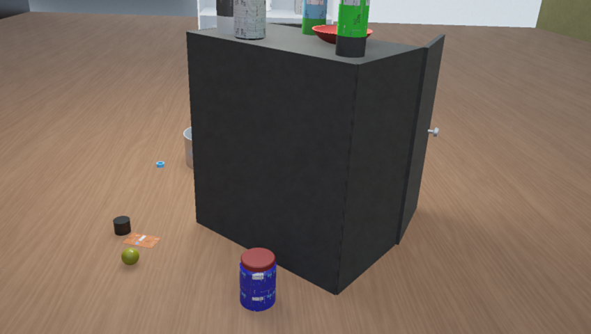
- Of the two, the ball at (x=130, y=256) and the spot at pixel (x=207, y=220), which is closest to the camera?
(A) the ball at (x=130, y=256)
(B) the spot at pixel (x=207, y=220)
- (A)
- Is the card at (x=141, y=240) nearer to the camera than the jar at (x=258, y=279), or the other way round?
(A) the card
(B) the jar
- (B)
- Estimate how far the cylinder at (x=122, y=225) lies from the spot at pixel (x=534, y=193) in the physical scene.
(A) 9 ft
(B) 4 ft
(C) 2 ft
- (B)
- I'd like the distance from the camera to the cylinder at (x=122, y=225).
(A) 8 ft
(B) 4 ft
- (B)
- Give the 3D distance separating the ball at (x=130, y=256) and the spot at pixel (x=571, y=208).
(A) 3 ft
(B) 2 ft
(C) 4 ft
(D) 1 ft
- (C)
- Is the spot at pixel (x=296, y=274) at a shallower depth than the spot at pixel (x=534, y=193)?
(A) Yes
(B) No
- (A)
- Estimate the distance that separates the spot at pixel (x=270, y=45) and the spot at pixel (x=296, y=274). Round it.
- 2 ft
